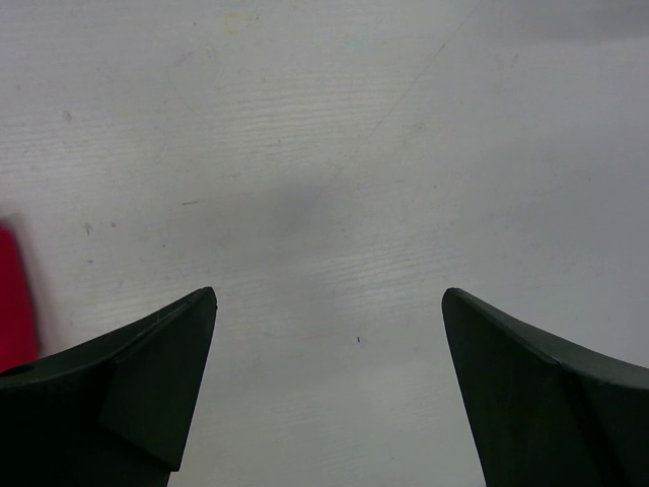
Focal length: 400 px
Do you need to move left to be aligned with the red cloth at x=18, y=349? (yes/no)
yes
